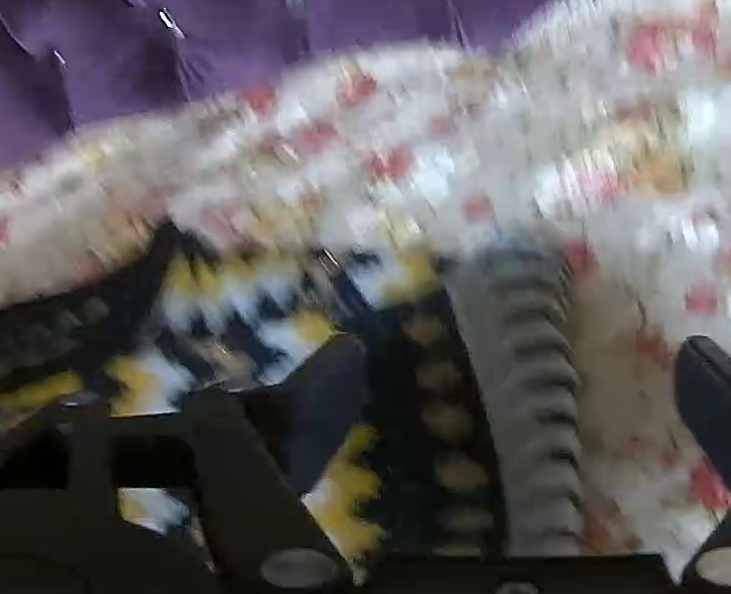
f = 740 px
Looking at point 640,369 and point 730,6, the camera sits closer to point 640,369.
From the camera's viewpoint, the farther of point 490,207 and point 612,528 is point 490,207.
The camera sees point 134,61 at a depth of 17.5 inches.
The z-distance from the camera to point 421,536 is 6.8 inches.
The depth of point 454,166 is 12.2 inches.
